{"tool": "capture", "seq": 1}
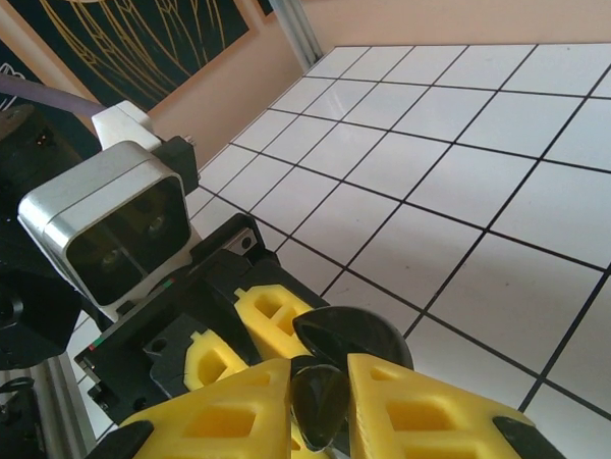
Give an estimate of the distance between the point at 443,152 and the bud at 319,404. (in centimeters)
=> ~43.2 centimeters
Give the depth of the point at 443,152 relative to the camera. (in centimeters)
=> ~46.6 centimeters
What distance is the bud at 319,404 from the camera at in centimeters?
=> ~8.5 centimeters
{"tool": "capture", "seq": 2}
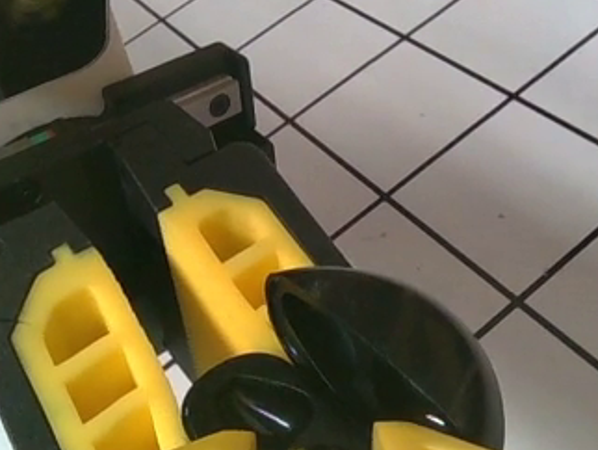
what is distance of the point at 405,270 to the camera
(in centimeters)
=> ~37.7 centimeters
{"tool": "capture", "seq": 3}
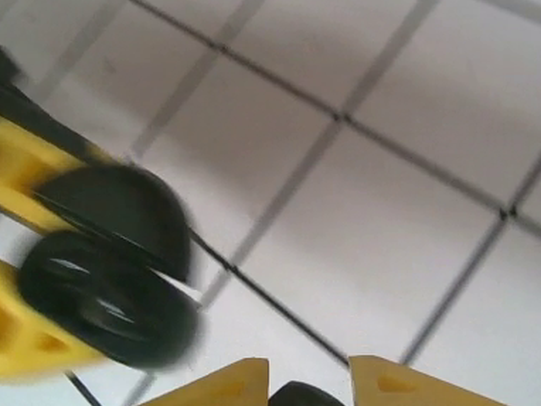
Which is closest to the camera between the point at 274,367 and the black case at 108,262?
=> The black case at 108,262
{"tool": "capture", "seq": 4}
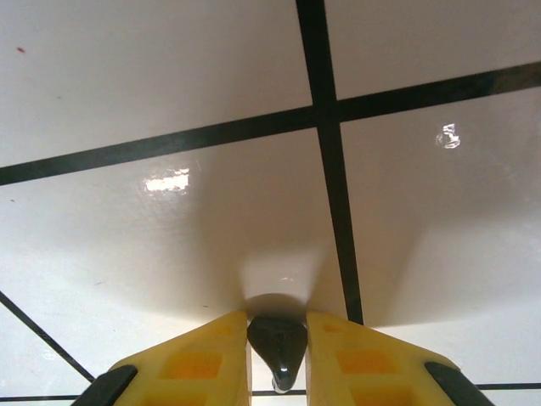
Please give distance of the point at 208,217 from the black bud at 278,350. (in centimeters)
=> ~4.1 centimeters
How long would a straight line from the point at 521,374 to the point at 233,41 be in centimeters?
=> ~12.3 centimeters
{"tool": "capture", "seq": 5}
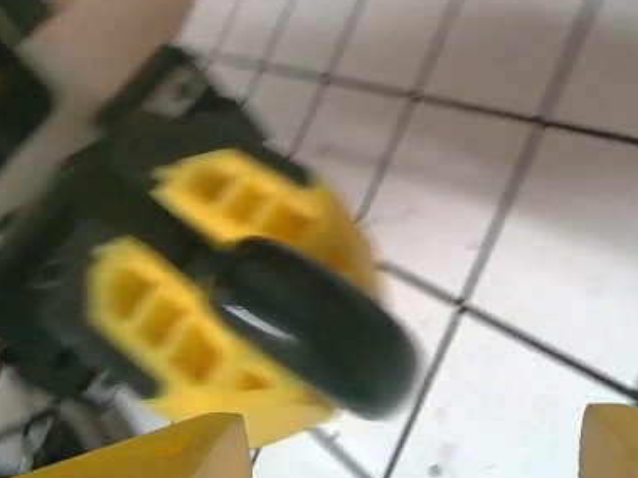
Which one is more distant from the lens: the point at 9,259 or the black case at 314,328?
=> The point at 9,259
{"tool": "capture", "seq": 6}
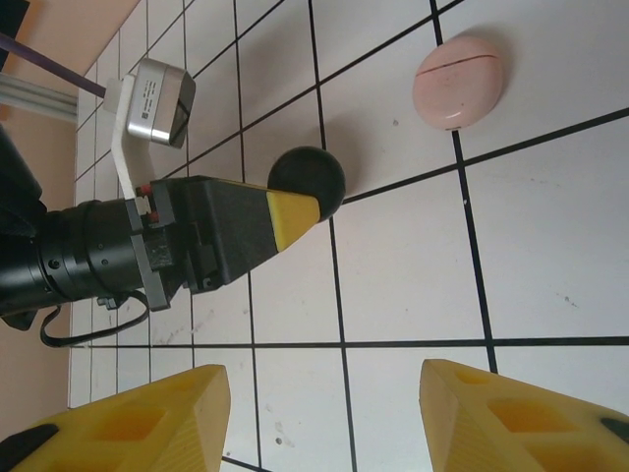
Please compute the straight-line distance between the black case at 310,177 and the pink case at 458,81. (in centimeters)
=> ~9.7 centimeters
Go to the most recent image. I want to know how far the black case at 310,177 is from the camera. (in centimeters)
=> ~23.6 centimeters
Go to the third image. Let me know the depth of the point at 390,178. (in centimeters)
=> ~28.1 centimeters
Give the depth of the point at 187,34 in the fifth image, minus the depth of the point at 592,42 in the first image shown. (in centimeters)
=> 22.9 centimeters
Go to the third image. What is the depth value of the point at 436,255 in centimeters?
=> ~26.1 centimeters
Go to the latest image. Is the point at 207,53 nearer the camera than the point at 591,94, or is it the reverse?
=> The point at 591,94
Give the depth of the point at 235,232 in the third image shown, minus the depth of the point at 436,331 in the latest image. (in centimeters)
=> 7.8 centimeters
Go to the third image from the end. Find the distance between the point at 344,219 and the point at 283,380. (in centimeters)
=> ~4.8 centimeters
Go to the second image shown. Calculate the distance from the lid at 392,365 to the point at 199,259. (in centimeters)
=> ~4.9 centimeters
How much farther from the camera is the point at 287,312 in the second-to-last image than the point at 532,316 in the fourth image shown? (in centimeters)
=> 4.0 centimeters
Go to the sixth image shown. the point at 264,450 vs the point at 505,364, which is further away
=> The point at 264,450
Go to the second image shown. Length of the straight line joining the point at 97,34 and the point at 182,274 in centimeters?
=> ~4.5 centimeters
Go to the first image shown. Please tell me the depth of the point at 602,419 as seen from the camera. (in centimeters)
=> ~24.5 centimeters
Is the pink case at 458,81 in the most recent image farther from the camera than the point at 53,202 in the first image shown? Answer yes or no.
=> Yes
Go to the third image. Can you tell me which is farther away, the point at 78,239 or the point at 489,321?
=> The point at 489,321
